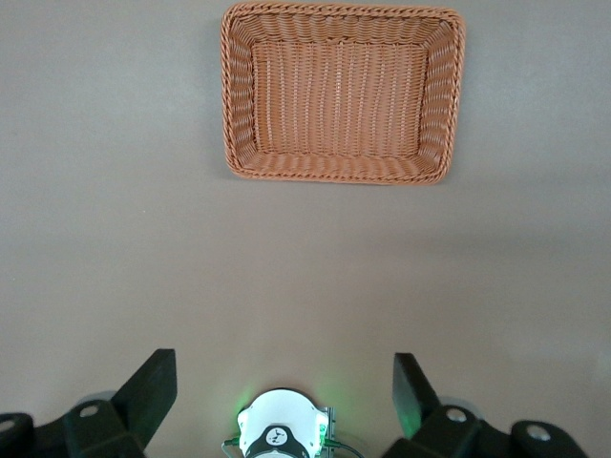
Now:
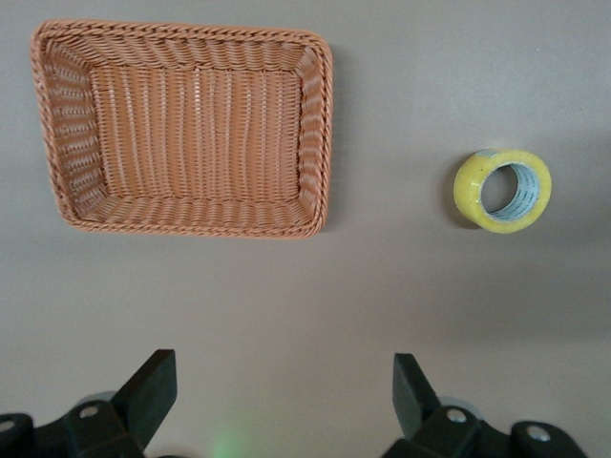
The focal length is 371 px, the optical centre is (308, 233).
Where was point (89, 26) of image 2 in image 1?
[268, 6]
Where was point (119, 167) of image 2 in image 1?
[268, 127]
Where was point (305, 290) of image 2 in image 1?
[415, 236]
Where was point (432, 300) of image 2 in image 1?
[526, 245]
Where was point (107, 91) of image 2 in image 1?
[265, 62]
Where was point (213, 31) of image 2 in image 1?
[369, 9]
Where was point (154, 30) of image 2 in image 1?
[320, 9]
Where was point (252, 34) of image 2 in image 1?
[401, 11]
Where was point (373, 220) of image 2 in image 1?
[479, 174]
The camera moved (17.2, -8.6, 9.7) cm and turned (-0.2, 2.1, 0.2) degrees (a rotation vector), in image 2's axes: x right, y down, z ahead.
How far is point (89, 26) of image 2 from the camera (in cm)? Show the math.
Same point in image 1: (268, 6)
Lens distortion: small
Without the rotation = (268, 6) rotated by (0.2, -2.1, -0.2) degrees = (253, 3)
Shift in x = 253 − 89 = 164 px
Pixels from centre = 253 − 308 = -55 px
Depth = (focal length × move right − pixels from centre × move ahead) / shift = (371 × 17.2 − (-55) × 9.7) / 164 = (6381.2 − (-533.5)) / 164 = 6914.7 / 164 = 42.2 cm
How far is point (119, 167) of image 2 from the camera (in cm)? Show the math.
Same point in image 1: (268, 127)
Lens distortion: small
Without the rotation = (268, 127) rotated by (0.2, -2.1, -0.2) degrees = (254, 125)
Shift in x = 254 − 119 = 135 px
Pixels from centre = 254 − 308 = -54 px
Depth = (focal length × move right − pixels from centre × move ahead) / shift = (371 × 17.2 − (-54) × 9.7) / 135 = (6381.2 − (-523.8)) / 135 = 6905 / 135 = 51.1 cm
